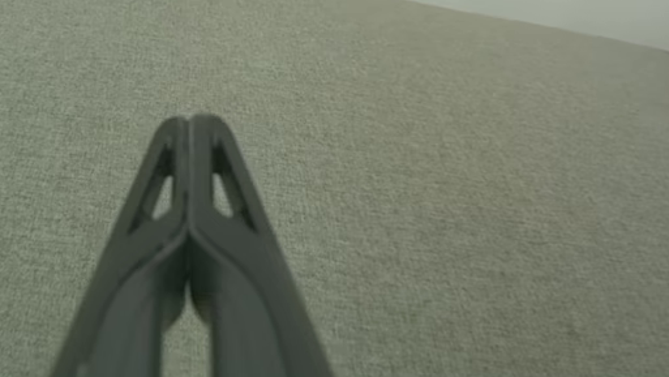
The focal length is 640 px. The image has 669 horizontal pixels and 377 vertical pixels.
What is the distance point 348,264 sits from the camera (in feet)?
0.804

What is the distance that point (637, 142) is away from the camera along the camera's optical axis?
388mm

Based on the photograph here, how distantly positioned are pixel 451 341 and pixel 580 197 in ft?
0.399

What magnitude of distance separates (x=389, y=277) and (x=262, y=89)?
0.378 feet

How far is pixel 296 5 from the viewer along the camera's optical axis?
42.0cm

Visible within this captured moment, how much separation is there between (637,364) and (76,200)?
0.210 m

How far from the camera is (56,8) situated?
1.037ft

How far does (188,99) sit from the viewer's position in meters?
0.284

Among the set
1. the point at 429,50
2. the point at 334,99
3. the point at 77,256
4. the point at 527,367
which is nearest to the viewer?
the point at 77,256

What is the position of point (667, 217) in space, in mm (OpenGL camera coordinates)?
(150, -12, -335)

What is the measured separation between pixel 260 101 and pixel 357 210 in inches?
2.92

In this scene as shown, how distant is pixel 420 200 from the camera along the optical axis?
285mm

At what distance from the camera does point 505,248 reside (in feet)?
0.917

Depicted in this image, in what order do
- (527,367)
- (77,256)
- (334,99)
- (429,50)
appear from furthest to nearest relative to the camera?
1. (429,50)
2. (334,99)
3. (527,367)
4. (77,256)

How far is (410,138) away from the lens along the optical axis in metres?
0.316

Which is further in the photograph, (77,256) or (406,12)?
(406,12)

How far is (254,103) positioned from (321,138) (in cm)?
3.5

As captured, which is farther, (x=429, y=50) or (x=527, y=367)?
(x=429, y=50)

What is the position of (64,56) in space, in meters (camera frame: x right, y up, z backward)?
(-0.127, 0.062, -0.280)

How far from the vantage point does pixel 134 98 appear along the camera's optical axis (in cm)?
27.1

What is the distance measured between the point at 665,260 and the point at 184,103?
0.217 meters

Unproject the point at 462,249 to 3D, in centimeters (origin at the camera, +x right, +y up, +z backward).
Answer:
(4.8, -2.3, -27.0)
